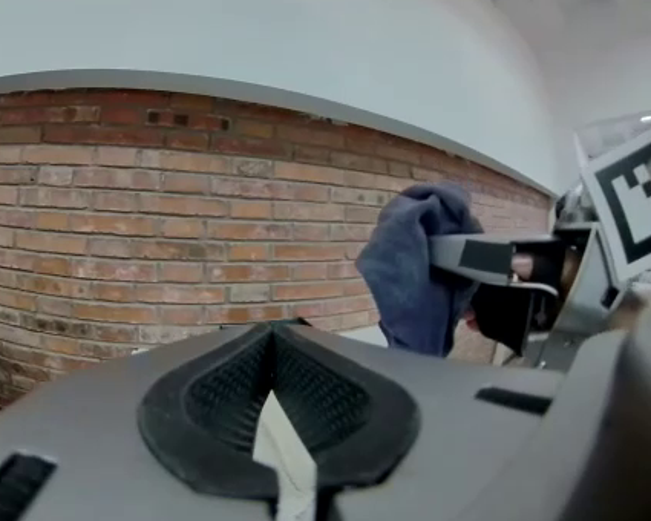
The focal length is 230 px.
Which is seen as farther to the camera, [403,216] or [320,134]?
[320,134]

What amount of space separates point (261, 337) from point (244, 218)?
0.538m

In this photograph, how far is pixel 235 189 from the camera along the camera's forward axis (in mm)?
558

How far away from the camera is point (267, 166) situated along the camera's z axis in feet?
1.932

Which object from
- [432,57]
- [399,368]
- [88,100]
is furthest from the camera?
[432,57]

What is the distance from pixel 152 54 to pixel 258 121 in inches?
12.96

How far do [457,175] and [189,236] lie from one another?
3.753 ft

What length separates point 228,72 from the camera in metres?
0.368

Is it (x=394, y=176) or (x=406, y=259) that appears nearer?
(x=406, y=259)

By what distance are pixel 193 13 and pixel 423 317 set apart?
2.354ft

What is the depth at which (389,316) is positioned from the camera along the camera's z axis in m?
0.190

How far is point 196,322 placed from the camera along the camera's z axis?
571 millimetres

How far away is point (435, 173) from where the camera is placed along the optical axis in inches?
36.70

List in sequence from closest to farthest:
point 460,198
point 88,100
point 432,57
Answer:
point 460,198 < point 88,100 < point 432,57

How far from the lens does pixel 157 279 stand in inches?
19.74

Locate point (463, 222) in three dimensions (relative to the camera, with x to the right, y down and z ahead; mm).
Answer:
(110, -25, 176)

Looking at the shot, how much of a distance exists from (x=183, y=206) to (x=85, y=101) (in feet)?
1.380

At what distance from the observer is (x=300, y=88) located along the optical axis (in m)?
0.457

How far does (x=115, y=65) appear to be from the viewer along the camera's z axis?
0.789ft

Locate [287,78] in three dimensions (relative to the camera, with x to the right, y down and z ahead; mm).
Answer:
(-73, -426, 435)

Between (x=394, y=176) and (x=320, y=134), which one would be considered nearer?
(x=320, y=134)

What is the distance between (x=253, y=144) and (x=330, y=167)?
24.9 centimetres

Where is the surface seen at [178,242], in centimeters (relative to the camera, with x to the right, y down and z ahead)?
(-37.1, -3.3, 51.2)
